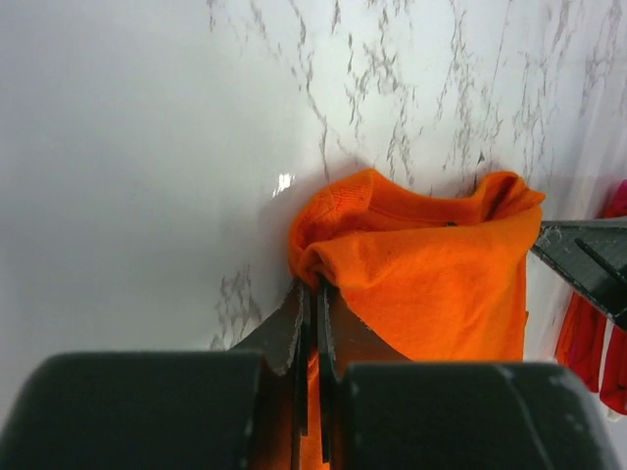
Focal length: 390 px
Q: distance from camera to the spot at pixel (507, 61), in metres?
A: 0.210
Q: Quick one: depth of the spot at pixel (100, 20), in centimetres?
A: 8.9
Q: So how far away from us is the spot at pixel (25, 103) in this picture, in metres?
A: 0.085
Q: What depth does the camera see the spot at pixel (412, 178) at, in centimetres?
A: 18.3
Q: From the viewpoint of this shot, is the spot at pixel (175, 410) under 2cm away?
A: no
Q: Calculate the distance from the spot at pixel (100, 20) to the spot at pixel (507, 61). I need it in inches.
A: 8.0
